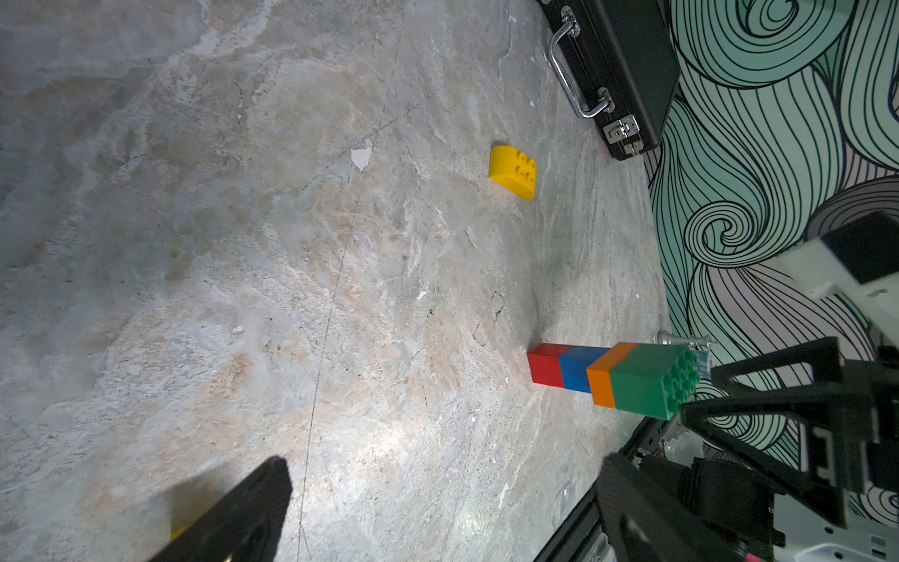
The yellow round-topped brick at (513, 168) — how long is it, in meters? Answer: 0.05 meters
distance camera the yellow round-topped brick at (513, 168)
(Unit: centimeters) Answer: 33 centimeters
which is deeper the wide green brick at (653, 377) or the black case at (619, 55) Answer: the black case
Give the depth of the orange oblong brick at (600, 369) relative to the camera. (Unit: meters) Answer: 0.27 meters
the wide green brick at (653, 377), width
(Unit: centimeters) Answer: 7 centimeters
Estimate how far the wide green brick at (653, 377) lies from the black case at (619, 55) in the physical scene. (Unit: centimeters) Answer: 39 centimeters
